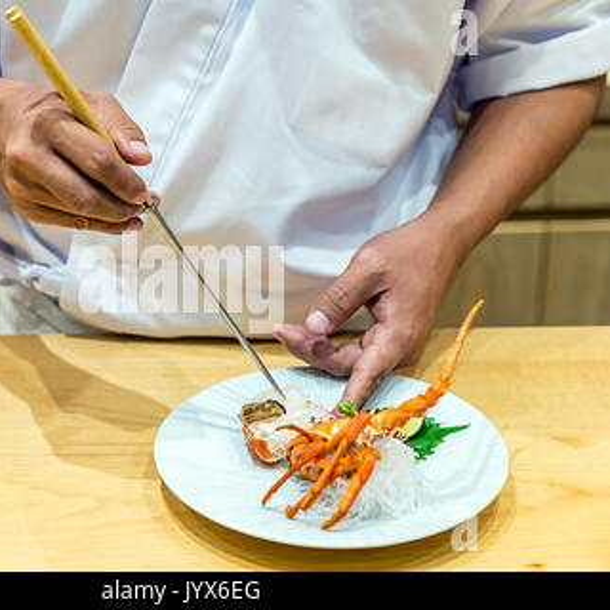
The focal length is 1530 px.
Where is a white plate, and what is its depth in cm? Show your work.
Position in the image: (243, 479)
Endpoints: (155, 456), (506, 475)
Size in the image = sqrt((506 - 155)^2 + (475 - 456)^2) = 352 px
Physical size ≈ 25.0 cm
Distance from the camera = focal length * physical size / size in the image = 1530 * 25.0 / 352 = 108.7 cm
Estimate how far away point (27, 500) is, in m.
1.098
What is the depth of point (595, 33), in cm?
134.5
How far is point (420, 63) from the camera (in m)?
1.318
